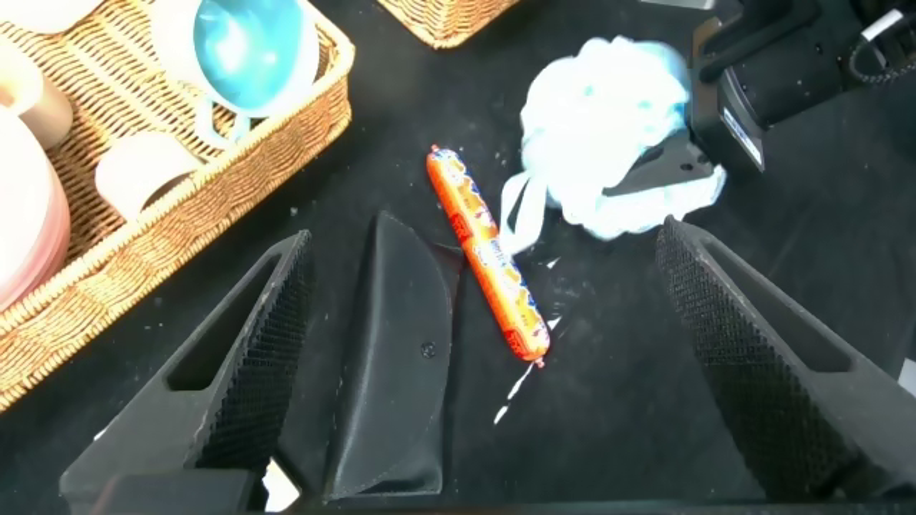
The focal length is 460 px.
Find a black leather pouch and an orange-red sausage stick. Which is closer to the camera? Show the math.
Black leather pouch: pixel (387, 438), depth ≈ 25.8 cm
Orange-red sausage stick: pixel (510, 299), depth ≈ 30.6 cm
Depths: 25.8 < 30.6
Answer: black leather pouch
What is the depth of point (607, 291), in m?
0.348
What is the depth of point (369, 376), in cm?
26.1
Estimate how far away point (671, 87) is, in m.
0.275
